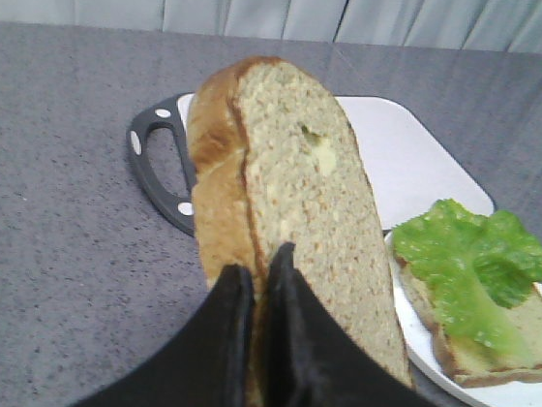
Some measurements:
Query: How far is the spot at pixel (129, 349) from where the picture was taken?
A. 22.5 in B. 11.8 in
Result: B.
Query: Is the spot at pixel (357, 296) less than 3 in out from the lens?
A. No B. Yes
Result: A.
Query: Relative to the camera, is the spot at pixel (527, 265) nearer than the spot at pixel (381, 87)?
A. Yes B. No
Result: A.
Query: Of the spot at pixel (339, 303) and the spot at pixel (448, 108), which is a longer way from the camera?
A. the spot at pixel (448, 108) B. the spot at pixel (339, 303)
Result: A.
